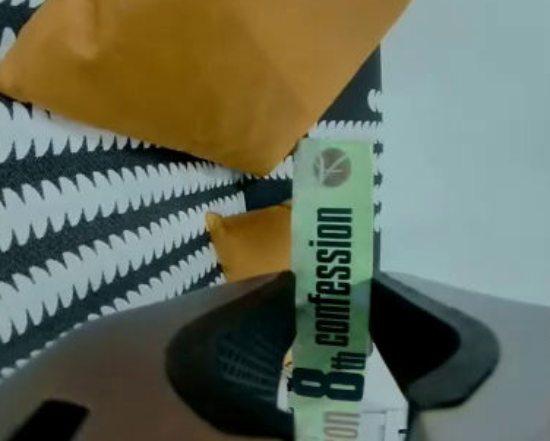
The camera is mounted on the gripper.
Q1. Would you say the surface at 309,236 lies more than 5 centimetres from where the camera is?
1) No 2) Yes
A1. 2)

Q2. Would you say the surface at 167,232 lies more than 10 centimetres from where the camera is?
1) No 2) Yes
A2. 2)

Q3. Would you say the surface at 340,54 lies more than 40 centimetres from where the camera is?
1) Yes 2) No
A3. 2)

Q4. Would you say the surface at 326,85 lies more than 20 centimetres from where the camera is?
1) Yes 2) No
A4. 1)

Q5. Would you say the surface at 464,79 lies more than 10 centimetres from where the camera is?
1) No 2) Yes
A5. 2)

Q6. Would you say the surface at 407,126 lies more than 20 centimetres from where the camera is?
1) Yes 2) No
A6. 1)

